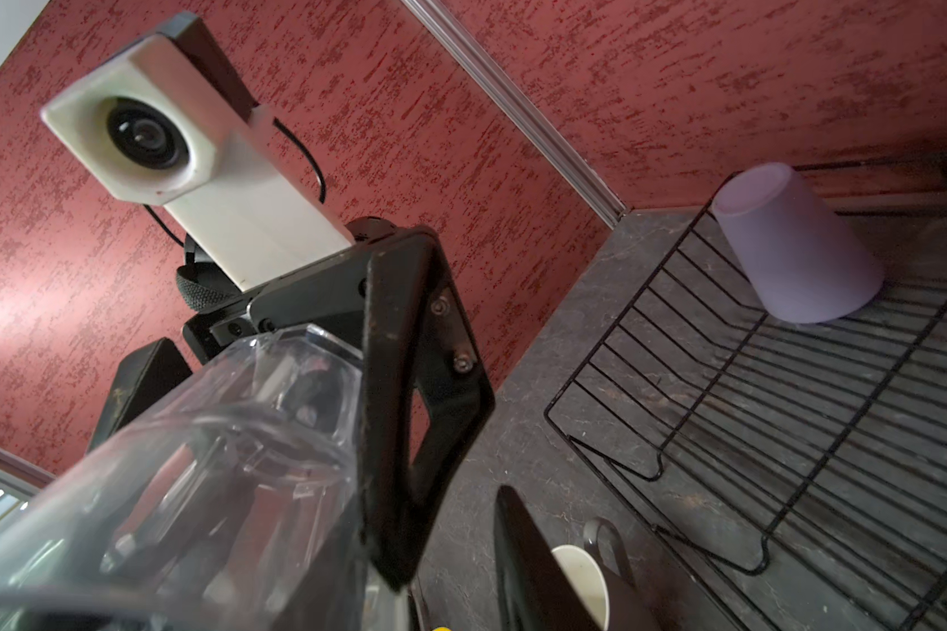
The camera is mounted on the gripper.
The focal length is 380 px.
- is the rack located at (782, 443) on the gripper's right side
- Yes
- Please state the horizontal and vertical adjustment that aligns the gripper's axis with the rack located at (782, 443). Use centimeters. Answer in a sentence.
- Move the gripper 32.2 cm to the right and 18.1 cm down.
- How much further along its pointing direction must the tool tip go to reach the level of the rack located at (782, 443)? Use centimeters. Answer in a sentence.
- In the gripper's forward direction, the gap from the tips to the rack located at (782, 443) measures 18.3 cm.
